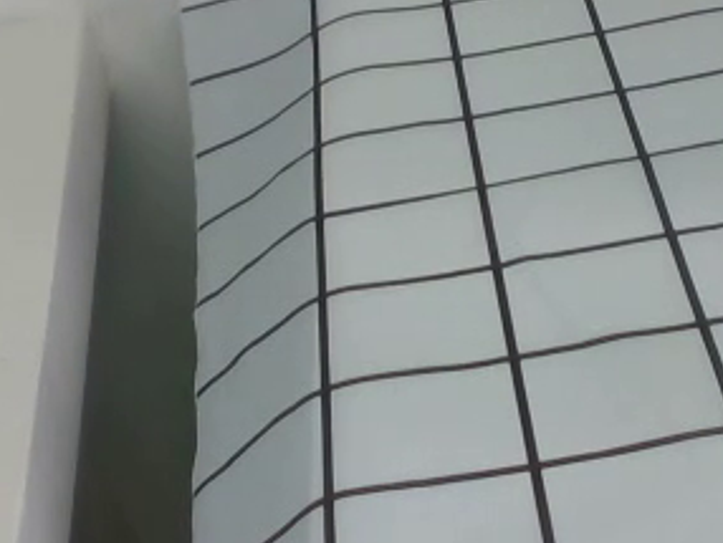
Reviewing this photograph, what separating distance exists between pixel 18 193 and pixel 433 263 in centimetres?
11.8

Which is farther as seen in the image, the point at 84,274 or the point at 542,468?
the point at 84,274

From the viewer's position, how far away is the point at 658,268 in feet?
1.120

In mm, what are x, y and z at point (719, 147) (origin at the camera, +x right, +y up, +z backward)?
(89, 31, -377)

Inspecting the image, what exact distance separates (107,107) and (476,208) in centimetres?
14.5

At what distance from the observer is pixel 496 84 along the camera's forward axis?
41.7 cm

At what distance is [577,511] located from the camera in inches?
11.26

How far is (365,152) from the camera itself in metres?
0.399

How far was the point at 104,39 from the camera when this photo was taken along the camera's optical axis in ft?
1.612

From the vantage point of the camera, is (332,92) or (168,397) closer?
(332,92)

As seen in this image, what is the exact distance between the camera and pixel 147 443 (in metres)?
0.546

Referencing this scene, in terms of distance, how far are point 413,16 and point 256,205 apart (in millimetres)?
95

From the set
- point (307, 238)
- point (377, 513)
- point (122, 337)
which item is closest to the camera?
point (377, 513)

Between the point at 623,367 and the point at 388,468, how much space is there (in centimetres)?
5.5

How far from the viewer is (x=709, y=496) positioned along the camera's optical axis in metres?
0.284

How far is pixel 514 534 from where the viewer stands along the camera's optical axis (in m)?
0.284

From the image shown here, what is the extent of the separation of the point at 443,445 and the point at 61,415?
0.089 metres

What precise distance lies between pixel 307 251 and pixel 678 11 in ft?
0.460

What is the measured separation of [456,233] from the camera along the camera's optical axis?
14.32 inches

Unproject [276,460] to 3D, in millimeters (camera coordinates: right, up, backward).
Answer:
(-17, -39, -313)

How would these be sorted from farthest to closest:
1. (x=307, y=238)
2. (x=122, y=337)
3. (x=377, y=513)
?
(x=122, y=337) → (x=307, y=238) → (x=377, y=513)

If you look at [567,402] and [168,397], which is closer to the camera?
[567,402]

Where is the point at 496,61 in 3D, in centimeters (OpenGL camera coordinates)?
(3.7, 5.8, -42.7)
